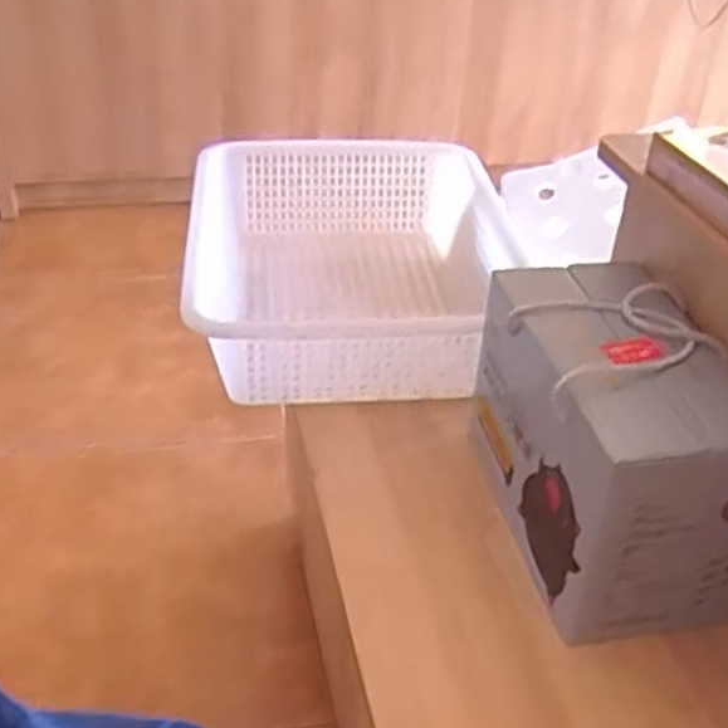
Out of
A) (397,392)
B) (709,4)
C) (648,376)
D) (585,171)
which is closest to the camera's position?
(648,376)

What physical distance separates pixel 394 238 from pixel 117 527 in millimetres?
619

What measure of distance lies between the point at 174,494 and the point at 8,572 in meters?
0.270

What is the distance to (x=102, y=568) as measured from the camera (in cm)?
136.1

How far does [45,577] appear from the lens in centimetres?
137.5

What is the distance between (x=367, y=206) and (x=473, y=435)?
17.90 inches

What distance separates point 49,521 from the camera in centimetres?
141.4

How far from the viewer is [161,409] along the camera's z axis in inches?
60.84

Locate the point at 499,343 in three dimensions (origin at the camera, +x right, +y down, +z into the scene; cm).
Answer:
(12.6, -1.9, 83.2)

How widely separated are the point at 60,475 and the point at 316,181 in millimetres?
642

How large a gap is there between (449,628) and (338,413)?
275mm

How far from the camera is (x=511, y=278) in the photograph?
0.832 metres

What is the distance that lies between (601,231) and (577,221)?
0.109 feet

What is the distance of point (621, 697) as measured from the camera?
690mm

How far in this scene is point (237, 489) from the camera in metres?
1.438

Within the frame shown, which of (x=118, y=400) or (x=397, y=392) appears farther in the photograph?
(x=118, y=400)

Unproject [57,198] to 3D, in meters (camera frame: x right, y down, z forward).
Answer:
(-0.708, -0.383, 2.064)

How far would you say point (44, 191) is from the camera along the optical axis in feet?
6.710

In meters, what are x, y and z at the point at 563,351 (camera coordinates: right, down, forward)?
(0.178, -0.011, 0.800)

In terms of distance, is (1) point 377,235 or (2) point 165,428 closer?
(1) point 377,235

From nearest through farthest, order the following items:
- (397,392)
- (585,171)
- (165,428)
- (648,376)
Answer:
(648,376), (397,392), (585,171), (165,428)

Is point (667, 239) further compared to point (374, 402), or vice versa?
point (374, 402)

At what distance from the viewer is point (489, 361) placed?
859 millimetres
